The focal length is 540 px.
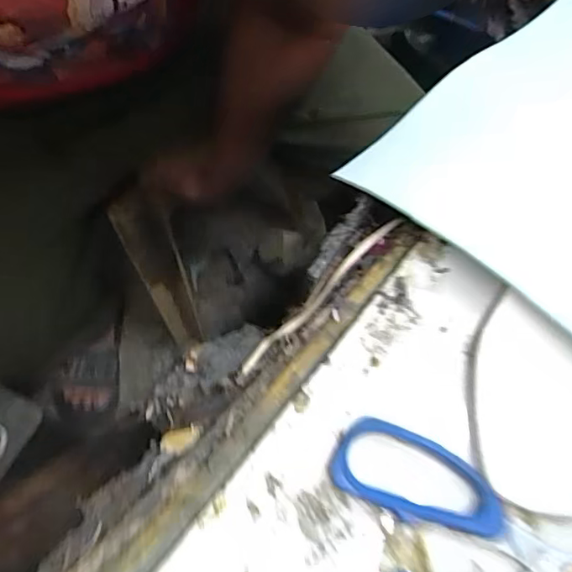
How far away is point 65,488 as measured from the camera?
71.8 centimetres

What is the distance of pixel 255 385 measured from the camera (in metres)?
0.30

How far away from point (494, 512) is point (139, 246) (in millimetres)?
636

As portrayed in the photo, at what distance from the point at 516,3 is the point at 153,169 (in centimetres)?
48.3

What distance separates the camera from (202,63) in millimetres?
473

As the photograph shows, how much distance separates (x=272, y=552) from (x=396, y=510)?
5.8 centimetres

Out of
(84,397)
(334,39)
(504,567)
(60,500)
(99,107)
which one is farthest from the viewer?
(84,397)

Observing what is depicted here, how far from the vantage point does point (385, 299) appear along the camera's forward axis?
11.97 inches

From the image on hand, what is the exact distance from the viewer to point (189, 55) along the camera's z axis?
471 millimetres

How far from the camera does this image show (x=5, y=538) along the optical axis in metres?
0.62

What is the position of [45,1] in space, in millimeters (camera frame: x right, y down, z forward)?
(-133, -158, 285)

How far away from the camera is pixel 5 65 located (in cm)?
33.8

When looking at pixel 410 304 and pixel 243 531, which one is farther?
pixel 410 304

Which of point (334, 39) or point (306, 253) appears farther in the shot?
point (306, 253)

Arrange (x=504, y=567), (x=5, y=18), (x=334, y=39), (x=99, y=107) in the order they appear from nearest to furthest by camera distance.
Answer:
(x=504, y=567) < (x=5, y=18) < (x=334, y=39) < (x=99, y=107)

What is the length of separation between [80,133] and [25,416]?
0.44 metres

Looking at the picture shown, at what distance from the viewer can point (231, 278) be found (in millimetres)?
1088

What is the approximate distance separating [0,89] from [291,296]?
2.441ft

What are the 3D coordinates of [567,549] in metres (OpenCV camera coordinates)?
(0.123, 0.113, 0.252)

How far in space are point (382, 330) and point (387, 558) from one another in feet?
0.34

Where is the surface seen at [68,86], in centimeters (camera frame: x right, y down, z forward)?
(-15.8, -14.6, 38.2)

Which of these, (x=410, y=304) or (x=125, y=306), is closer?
(x=410, y=304)

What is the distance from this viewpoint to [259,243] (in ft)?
3.65
